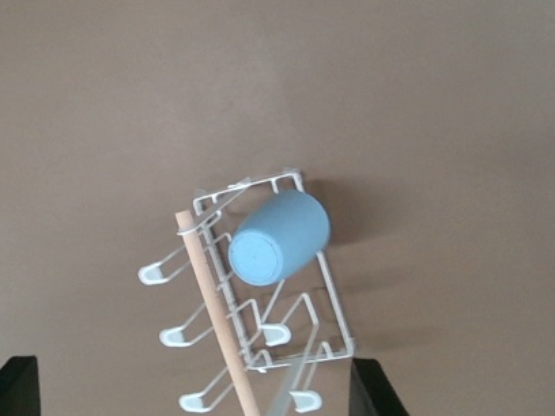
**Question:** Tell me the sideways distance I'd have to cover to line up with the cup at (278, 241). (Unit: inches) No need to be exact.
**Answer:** Around 2 inches to the right.

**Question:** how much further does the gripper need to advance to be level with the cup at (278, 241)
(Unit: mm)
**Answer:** Approximately 290 millimeters.

